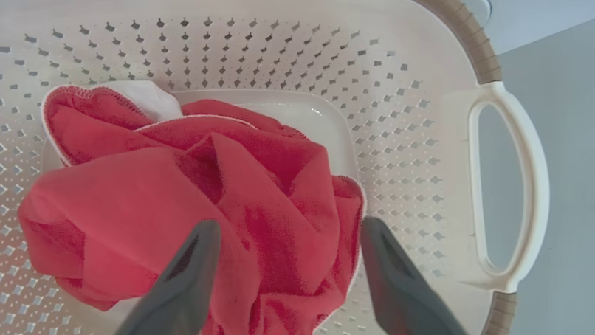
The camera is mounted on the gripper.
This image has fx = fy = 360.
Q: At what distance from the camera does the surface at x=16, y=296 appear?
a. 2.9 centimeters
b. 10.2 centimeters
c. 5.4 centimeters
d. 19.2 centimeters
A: d. 19.2 centimeters
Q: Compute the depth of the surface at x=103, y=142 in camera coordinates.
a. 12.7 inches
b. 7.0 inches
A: b. 7.0 inches
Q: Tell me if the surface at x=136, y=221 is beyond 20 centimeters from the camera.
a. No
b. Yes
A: a. No
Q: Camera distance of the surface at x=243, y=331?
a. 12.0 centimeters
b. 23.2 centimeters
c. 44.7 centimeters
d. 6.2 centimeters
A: a. 12.0 centimeters
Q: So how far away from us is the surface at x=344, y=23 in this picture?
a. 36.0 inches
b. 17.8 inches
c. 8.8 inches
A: c. 8.8 inches
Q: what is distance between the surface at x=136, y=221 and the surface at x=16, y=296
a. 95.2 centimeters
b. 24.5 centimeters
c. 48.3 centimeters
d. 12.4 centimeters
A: d. 12.4 centimeters
